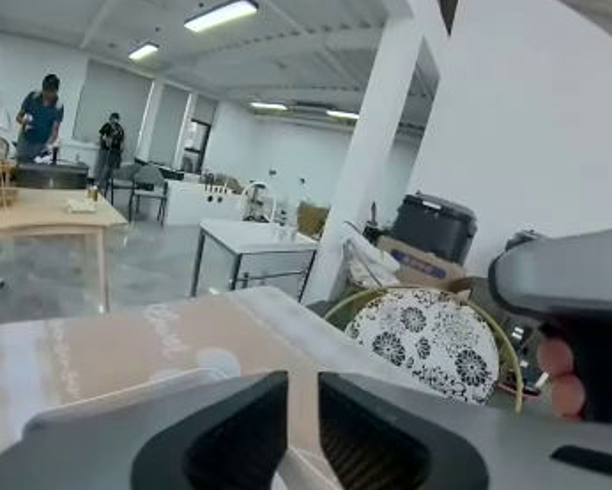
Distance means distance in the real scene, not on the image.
The vector from the spot at pixel x=124, y=280 to the spot at pixel x=181, y=199 has a length of 2.03 metres.
Seen from the camera, the spot at pixel x=459, y=41 lies at a depth of 2.16 metres.
Depth comparison of the spot at pixel x=181, y=199 and the spot at pixel x=443, y=128: the farther is the spot at pixel x=181, y=199.
The 3D distance between the spot at pixel x=400, y=43 and the spot at pixel x=319, y=110 comes to 3.30 metres.
The spot at pixel x=124, y=280 sits 2.02 metres from the camera.
The distance between the lens and the spot at pixel x=168, y=207 is 3.66 metres.
